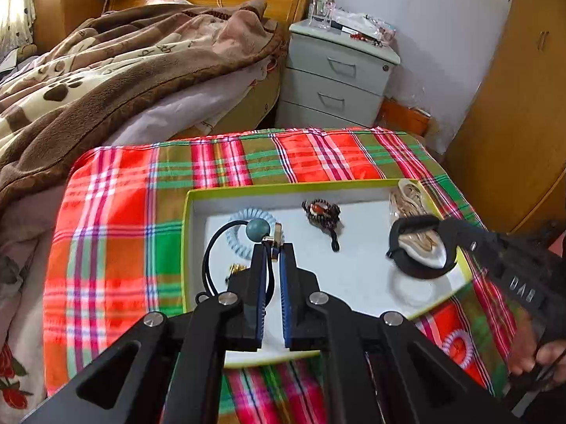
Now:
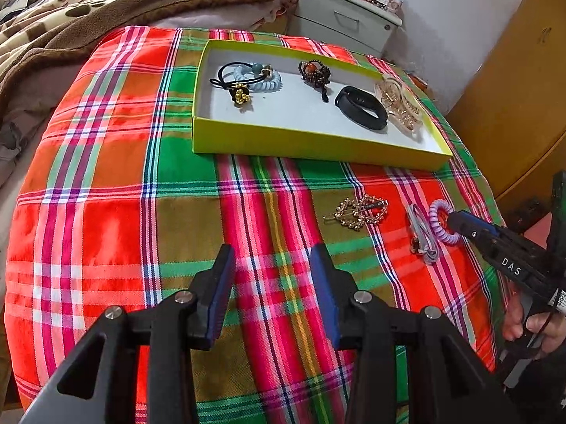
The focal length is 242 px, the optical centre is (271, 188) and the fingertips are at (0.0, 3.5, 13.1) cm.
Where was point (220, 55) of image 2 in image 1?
[206, 205]
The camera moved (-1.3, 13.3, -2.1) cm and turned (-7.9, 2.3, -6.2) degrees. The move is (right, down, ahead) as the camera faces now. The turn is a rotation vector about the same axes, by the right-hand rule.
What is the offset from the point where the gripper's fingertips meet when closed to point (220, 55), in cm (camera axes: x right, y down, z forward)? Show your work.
Same point in image 1: (206, 205)
Lens distortion: too large to triangulate
Depth ≈ 24.6 cm
Right of the camera ≈ -6.0 cm
Down from the camera ≈ -15.5 cm
From the fingertips = (right, down, depth) - fingertips = (-6.0, -15.5, 24.6) - (0.0, 3.5, 13.1) = (-6.0, -19.0, 11.5) cm
Between the fingers? no
